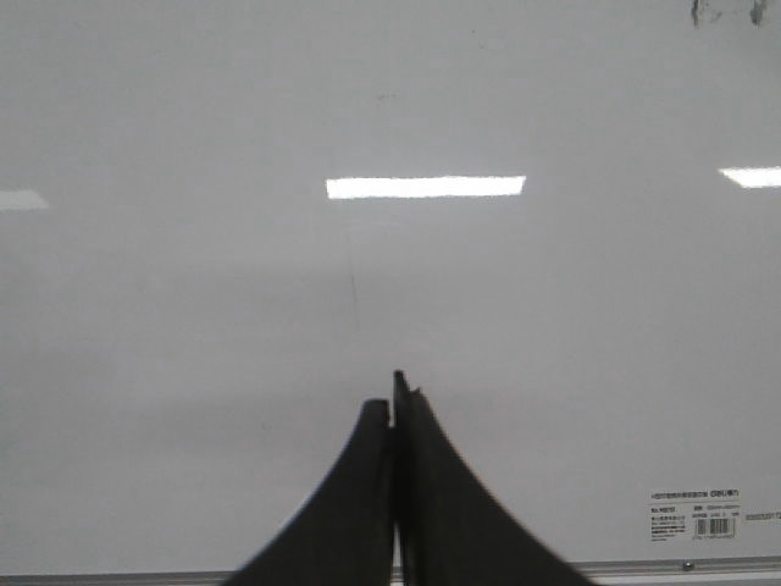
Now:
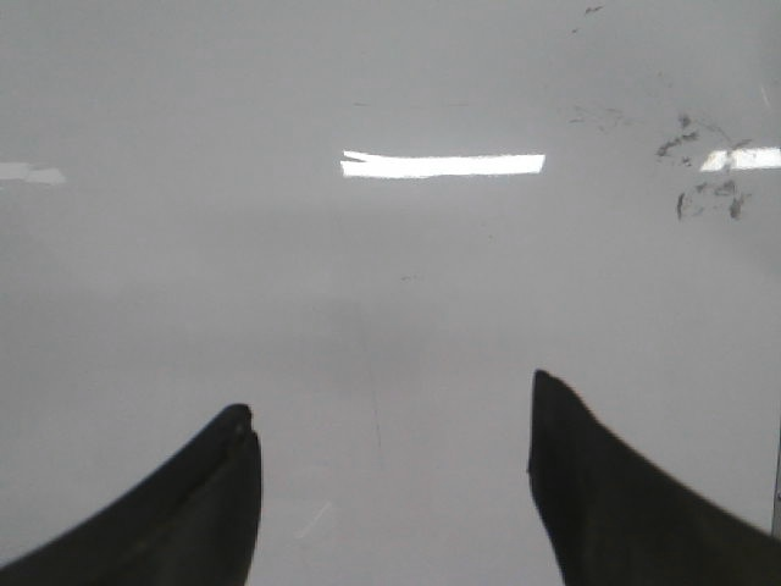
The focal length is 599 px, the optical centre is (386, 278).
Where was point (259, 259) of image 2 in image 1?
[209, 75]
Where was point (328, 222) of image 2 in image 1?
[291, 30]
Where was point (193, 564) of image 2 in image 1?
on the gripper
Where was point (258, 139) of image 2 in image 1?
out of view
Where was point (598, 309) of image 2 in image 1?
[606, 133]
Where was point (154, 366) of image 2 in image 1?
[84, 207]
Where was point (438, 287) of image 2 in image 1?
[420, 108]
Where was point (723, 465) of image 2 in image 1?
[755, 320]
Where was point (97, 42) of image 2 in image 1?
out of view
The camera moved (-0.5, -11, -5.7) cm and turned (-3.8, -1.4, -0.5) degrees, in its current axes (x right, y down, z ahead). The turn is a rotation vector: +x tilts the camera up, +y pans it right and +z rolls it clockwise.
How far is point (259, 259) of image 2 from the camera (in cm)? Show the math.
Same point in image 1: (209, 75)
Lens distortion: small
Corrected for the turn = (209, 75) rotated by (3.8, 1.4, 0.5) degrees = (223, 30)
Disparity in y = 30 - 259 = -229 px
Pixels from centre = 30 - 278 = -248 px
Depth = (focal length * move down - pixels from centre * move ahead) / disparity = (599 * (-11) - (-248) * (-5.7)) / (-229) = (-6589 - 1413.6) / (-229) = -8002.6 / (-229) = 34.9 cm
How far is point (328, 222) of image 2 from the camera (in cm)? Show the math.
Same point in image 1: (291, 30)
Lens distortion: small
Corrected for the turn = (291, 30) rotated by (3.8, 1.4, 0.5) degrees = (306, -18)
Disparity in y = -18 - 222 = -240 px
Pixels from centre = -18 - 278 = -296 px
Depth = (focal length * move down - pixels from centre * move ahead) / disparity = (599 * (-11) - (-296) * (-5.7)) / (-240) = (-6589 - 1687.2) / (-240) = -8276.2 / (-240) = 34.5 cm
